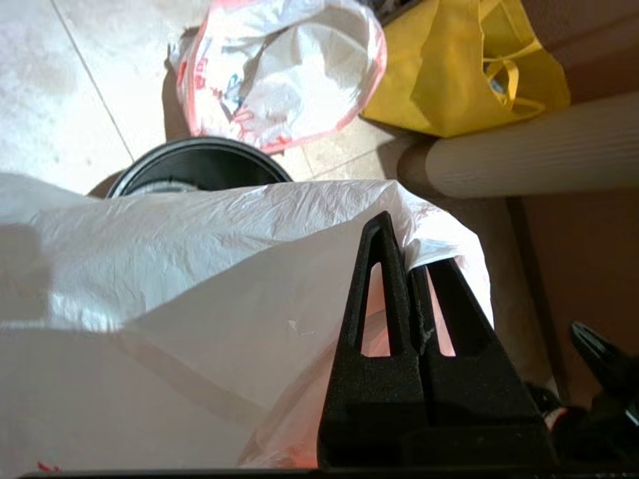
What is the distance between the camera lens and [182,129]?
80.2cm

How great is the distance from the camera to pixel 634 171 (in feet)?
1.94

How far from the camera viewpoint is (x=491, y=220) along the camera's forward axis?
1.23 meters

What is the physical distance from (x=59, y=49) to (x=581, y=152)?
2.709 feet

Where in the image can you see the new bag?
(153, 286)

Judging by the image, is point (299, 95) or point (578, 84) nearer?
point (299, 95)

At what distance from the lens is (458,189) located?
923mm

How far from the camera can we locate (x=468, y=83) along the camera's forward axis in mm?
706

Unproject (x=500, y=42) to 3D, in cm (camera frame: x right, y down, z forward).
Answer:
(30.3, -32.9, 70.0)

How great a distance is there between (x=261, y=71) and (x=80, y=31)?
0.30 meters

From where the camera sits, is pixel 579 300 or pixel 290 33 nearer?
pixel 290 33

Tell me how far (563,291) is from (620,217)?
1.078ft

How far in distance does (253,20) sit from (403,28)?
0.923ft

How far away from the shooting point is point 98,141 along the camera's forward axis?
0.75 m

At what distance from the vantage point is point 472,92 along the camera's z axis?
71.6 centimetres

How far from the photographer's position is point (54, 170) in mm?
713

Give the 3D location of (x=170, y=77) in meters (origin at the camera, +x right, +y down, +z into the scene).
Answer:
(-0.262, -0.286, 0.790)

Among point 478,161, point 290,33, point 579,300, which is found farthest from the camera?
point 579,300
